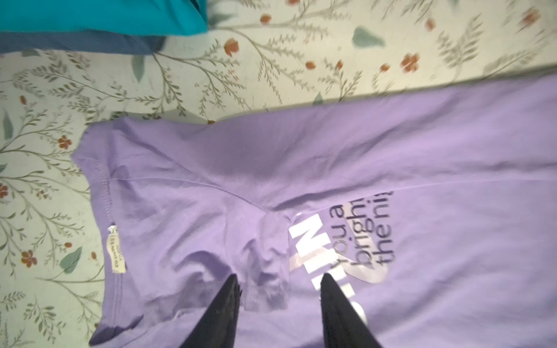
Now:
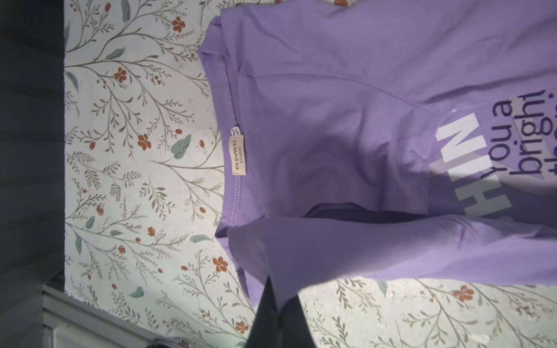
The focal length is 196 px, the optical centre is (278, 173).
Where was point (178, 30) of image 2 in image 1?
[65, 147]
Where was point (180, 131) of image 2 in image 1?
[70, 245]
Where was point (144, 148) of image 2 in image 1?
[28, 265]
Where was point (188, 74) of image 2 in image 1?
[76, 188]
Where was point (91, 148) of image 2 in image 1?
out of view
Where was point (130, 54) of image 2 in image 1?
[12, 170]
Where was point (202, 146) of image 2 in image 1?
[94, 258]
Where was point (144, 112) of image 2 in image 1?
[28, 227]
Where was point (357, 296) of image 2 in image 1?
out of view
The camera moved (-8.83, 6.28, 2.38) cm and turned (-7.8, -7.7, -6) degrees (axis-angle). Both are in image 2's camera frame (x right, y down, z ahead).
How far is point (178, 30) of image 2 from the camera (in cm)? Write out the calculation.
Same point in image 1: (65, 147)
Lens distortion: small, but non-square pixels can throw off triangulation
Depth by eye ~ 20.5 cm
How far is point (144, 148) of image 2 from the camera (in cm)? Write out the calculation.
Same point in image 1: (28, 265)
Lens distortion: small, but non-square pixels can throw off triangulation
Depth by eye ~ 23.4 cm
